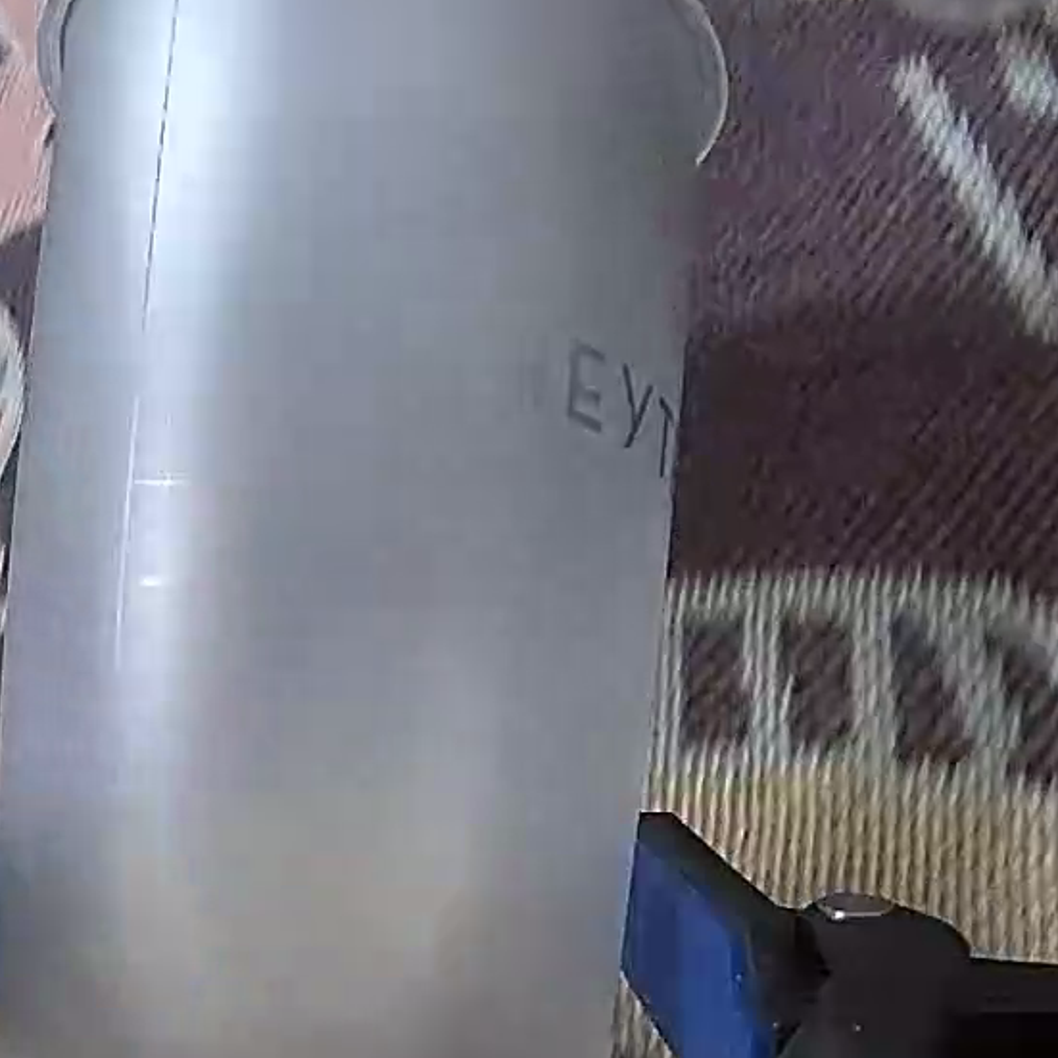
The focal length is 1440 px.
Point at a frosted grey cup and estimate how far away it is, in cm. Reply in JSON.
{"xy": [340, 534], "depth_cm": 11.2}
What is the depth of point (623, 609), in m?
0.118
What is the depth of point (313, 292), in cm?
11.5
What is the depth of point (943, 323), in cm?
18.9
